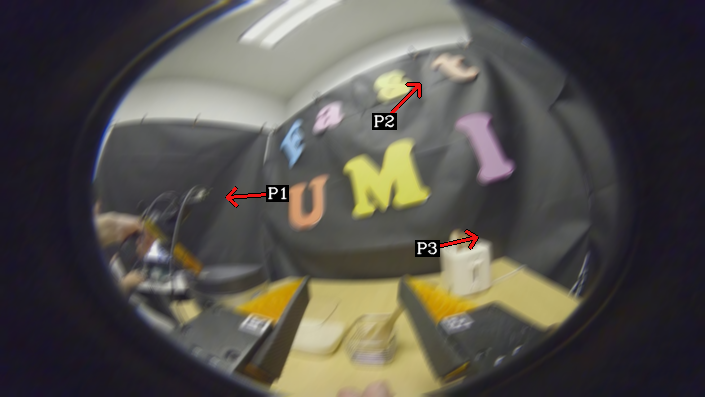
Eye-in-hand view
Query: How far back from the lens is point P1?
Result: 1.118 metres
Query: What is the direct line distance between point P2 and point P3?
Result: 0.851 metres
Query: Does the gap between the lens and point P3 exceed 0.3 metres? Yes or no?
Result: yes
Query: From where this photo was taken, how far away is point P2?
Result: 0.641 metres
